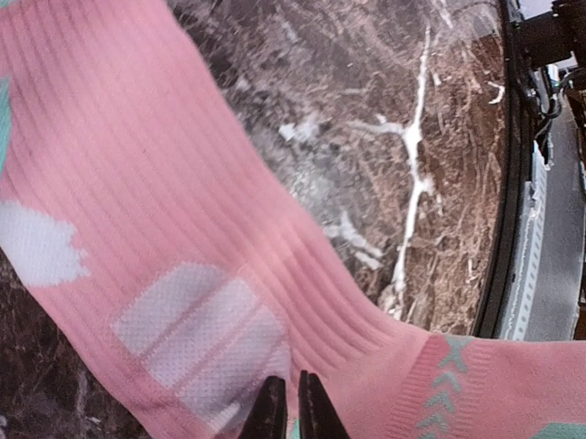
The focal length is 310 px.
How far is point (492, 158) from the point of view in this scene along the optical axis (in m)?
0.202

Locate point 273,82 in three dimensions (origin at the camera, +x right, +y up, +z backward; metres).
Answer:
(-0.005, 0.053, -0.114)

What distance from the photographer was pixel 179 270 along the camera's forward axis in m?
0.087

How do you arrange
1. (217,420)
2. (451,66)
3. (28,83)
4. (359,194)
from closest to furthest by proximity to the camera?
(28,83) < (217,420) < (359,194) < (451,66)

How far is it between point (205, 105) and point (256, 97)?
0.080ft

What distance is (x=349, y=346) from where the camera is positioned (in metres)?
0.111

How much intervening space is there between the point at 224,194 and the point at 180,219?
16mm

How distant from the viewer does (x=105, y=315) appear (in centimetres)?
7.5

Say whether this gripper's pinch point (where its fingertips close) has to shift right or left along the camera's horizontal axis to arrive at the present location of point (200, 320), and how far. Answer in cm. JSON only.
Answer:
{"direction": "left", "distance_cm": 2.8}

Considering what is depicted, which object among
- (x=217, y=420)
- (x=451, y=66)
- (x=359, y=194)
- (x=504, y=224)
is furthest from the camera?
(x=504, y=224)

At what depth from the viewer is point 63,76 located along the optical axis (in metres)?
0.069

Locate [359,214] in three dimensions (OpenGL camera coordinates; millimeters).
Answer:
(32, 3, -132)

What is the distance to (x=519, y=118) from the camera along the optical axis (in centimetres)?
24.8

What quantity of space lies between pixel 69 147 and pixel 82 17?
0.146ft

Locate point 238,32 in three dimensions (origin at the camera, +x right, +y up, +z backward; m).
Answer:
(-0.018, 0.074, -0.107)

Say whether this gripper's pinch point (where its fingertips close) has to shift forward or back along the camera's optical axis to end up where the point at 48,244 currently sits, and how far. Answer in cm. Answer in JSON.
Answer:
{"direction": "back", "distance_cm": 2.4}

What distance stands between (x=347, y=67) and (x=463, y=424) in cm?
15.3

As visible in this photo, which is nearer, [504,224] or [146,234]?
[146,234]

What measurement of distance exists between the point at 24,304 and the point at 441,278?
19.2 centimetres

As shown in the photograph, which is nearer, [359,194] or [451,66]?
[359,194]

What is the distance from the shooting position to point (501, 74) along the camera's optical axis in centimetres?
23.5

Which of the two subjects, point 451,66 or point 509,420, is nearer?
point 509,420

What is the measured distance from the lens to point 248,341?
3.78 inches

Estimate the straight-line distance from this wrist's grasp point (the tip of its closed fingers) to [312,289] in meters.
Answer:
0.035

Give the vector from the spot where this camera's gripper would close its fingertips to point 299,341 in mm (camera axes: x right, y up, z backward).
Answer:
(3, 11, -14)

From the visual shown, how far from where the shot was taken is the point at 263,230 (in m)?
0.105

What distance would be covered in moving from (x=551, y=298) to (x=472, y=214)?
0.260m
